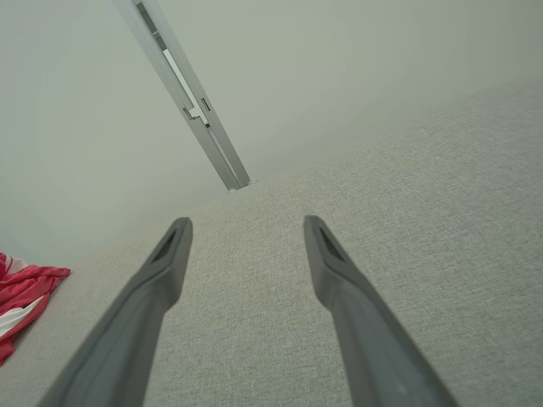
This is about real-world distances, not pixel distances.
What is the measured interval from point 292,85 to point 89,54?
0.49 m

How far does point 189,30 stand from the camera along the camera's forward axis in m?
0.60

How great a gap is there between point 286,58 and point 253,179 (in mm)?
318

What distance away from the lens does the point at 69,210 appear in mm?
827

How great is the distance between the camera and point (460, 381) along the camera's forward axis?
17.0 cm

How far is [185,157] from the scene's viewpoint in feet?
2.49

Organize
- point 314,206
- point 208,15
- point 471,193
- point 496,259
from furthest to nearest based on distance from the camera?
point 208,15
point 314,206
point 471,193
point 496,259

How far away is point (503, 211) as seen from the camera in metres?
0.24

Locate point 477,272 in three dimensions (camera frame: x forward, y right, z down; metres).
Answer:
(0.214, 0.146, 0.049)

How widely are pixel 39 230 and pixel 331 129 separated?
997 mm

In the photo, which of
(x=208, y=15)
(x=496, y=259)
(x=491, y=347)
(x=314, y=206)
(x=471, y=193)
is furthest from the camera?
(x=208, y=15)

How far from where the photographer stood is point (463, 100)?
435 mm

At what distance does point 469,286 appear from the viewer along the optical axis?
20.8 centimetres

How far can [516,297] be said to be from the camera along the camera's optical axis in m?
0.19

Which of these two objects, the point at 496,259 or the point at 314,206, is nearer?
the point at 496,259

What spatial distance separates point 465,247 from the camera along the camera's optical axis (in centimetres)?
23.2

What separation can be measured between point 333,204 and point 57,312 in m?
0.44

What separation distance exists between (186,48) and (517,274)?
68.7 cm

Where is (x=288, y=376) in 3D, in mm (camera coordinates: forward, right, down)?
(204, 12, 126)

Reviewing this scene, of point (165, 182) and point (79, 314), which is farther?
point (165, 182)

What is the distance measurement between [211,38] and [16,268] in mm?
615

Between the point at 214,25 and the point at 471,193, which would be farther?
the point at 214,25

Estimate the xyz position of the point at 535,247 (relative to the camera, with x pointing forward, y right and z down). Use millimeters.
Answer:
(211, 184, 31)
